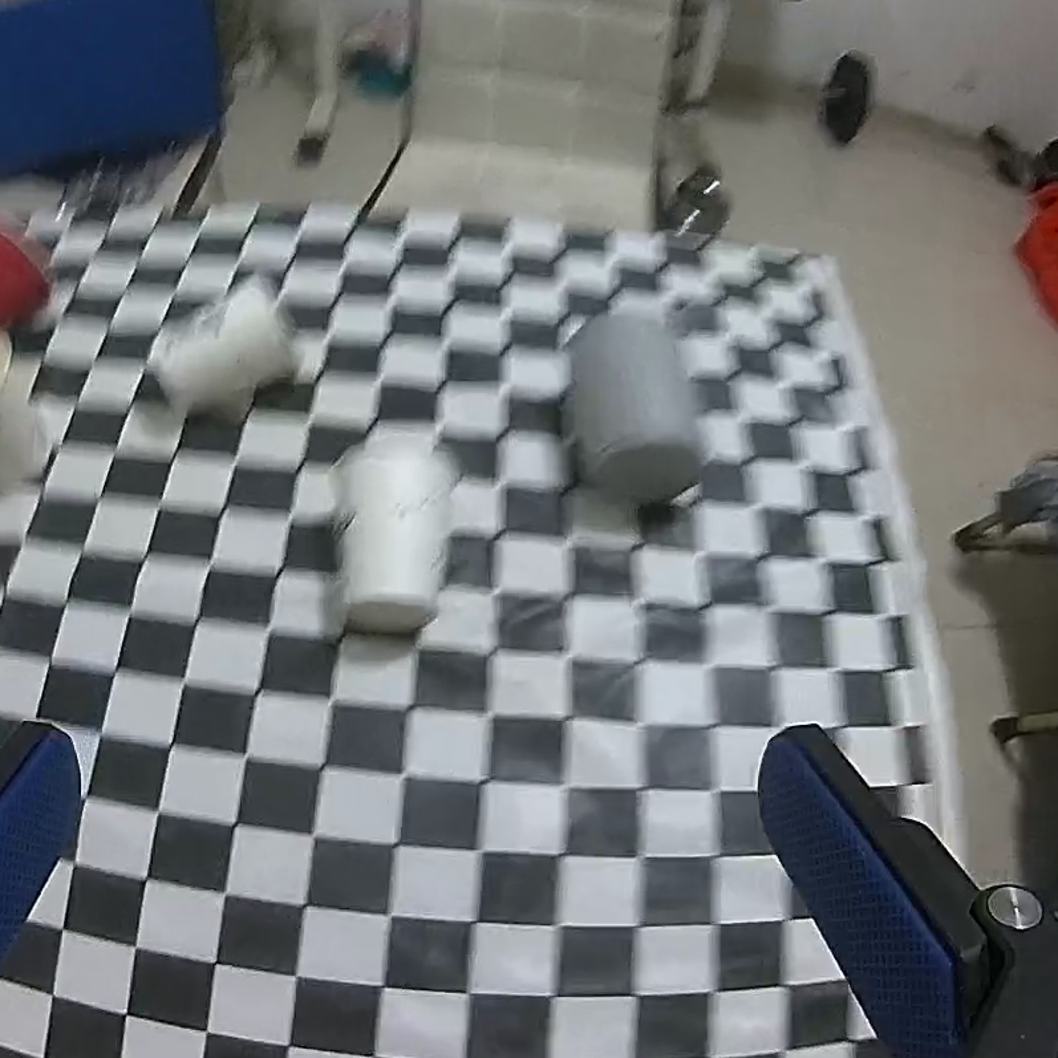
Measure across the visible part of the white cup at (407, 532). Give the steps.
Physical span ≈ 6.1 cm
Endpoints: (337, 532), (449, 532)
Apparent span = 449 - 337 = 112 px
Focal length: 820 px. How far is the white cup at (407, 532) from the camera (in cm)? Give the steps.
Distance = focal length · physical span / apparent span = 820 · 6.1 / 112 = 44.7 cm
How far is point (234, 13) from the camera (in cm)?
200.8
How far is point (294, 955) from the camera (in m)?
0.370
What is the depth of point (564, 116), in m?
1.161
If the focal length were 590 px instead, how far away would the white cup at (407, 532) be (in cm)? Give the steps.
Distance = focal length · physical span / apparent span = 590 · 6.1 / 112 = 32.1 cm
